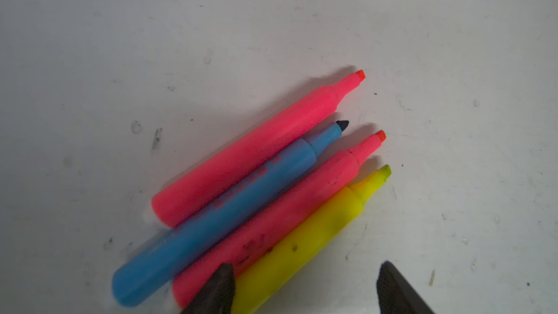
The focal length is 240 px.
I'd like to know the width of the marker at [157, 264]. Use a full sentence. The real width of the marker at [157, 264] is roughly 0.6 inches.
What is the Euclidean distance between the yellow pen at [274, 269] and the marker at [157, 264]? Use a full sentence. The real-world distance between the yellow pen at [274, 269] and the marker at [157, 264] is approximately 1.8 inches.
